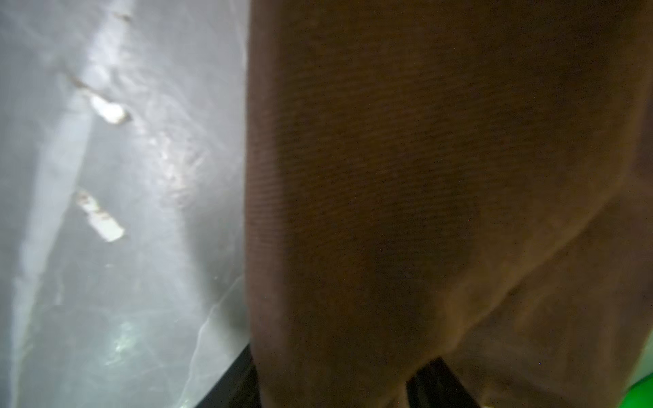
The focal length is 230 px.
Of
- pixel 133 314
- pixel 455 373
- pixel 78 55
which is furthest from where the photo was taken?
pixel 455 373

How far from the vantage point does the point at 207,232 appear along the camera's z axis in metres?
0.06

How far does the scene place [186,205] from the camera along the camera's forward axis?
0.201 ft

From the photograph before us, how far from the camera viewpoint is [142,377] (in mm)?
76

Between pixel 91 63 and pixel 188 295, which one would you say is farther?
pixel 188 295

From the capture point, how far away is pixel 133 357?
2.84 inches

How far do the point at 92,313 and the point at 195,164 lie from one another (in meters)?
0.05

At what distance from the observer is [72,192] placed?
54 mm

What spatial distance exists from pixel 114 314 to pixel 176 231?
31 mm

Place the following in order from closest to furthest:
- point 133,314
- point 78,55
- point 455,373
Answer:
point 78,55
point 133,314
point 455,373

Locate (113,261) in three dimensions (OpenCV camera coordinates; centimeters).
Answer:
(-5.8, 1.4, 6.2)

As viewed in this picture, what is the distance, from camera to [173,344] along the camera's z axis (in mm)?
74

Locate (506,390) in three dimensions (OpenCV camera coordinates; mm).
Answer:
(86, 84, 110)

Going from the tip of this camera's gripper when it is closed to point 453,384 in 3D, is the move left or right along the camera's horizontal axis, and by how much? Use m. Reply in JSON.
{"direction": "right", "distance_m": 0.034}

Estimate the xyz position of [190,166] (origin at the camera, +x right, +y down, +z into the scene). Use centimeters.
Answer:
(-3.5, -0.9, 5.8)

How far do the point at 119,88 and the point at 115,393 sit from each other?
0.09 metres

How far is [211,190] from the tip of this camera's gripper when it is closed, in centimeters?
7.1

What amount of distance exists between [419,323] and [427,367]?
0.02 meters

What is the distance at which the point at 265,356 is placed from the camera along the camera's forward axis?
0.07 meters

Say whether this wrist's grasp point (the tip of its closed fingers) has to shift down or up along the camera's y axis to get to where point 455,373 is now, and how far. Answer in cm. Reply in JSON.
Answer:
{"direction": "down", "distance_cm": 2.1}

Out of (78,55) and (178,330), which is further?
(178,330)

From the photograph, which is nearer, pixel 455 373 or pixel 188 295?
pixel 188 295

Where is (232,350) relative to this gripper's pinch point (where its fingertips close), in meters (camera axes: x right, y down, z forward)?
(-0.035, -0.003, -0.015)

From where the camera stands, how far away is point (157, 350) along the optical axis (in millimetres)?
73

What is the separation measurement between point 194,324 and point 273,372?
2.9 centimetres

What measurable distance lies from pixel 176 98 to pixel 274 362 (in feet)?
0.23

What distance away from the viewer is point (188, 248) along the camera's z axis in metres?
0.07
